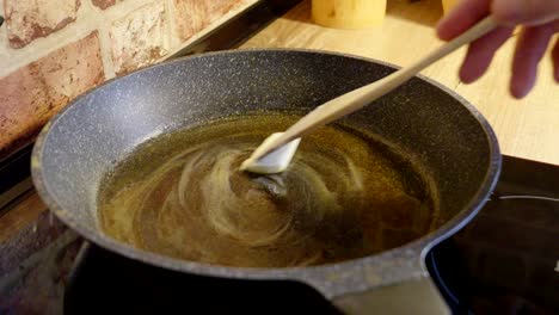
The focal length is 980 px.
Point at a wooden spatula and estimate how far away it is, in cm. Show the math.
Pixel: (348, 106)
Endpoints: (240, 168), (493, 18)
Apparent size = √((493 - 240)² + (168 - 18)²) = 294 px
True size ≈ 20.4 cm
Distance = focal length × true size / apparent size = 980 × 20.4 / 294 = 68.0 cm
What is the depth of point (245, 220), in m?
0.68
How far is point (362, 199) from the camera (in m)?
0.70
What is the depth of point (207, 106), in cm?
79.4
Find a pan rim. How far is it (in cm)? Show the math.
Pixel: (289, 273)
Endpoints: (42, 198), (475, 212)
Apparent size = √((475 - 42)² + (212 - 198)²) = 433 px
True size ≈ 24.2 cm
Distance = focal length × true size / apparent size = 980 × 24.2 / 433 = 54.8 cm
